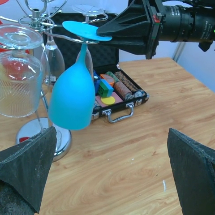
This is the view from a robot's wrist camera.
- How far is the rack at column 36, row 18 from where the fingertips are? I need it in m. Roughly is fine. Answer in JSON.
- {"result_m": 0.26}
